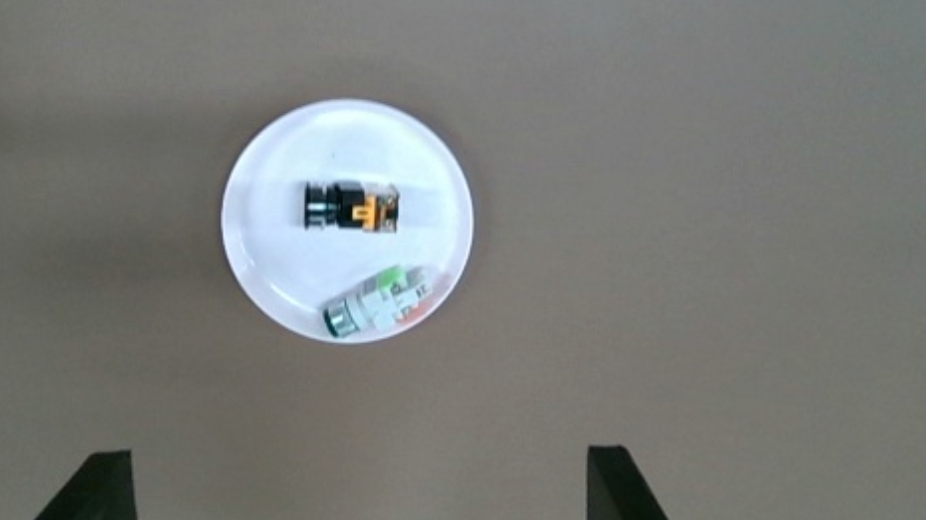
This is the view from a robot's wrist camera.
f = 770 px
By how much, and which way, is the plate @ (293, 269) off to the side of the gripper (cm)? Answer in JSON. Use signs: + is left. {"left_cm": 7.4}
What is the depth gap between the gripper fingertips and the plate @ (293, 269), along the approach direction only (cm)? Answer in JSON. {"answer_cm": 42.3}
